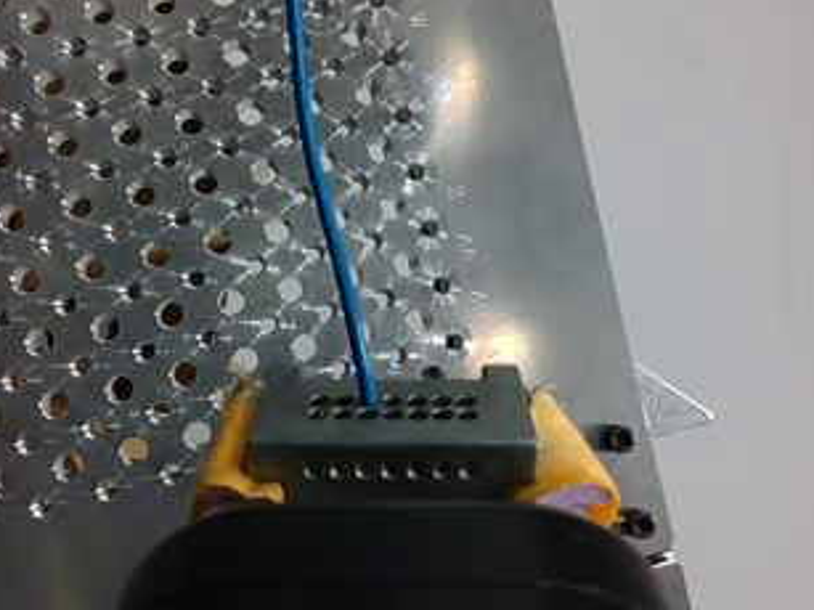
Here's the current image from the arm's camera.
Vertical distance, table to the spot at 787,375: 0.0 centimetres
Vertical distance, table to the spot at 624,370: 1.6 centimetres
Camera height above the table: 27.8 centimetres
